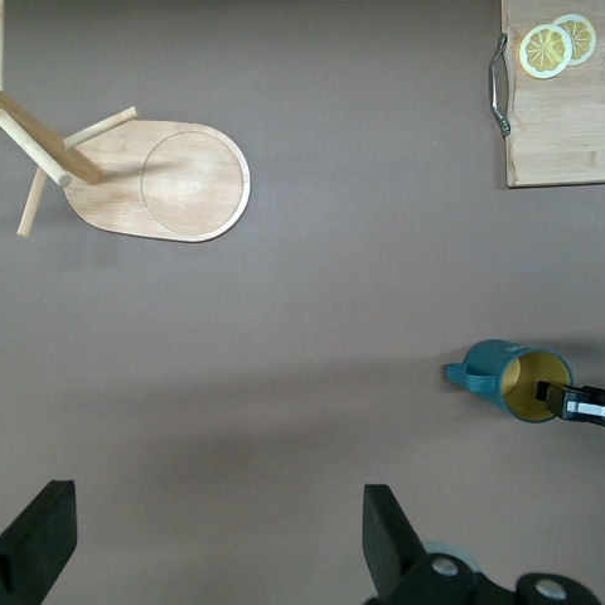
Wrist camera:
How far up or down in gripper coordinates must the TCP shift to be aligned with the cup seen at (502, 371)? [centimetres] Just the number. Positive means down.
3.6
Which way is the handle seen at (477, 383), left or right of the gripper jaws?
right
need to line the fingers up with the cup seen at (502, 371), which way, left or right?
right
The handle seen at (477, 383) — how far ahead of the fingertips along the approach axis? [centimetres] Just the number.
36.1
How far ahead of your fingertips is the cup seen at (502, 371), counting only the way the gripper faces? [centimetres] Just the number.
35.0
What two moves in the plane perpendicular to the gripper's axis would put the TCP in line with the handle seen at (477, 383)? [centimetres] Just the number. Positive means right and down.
(25.4, 5.2)
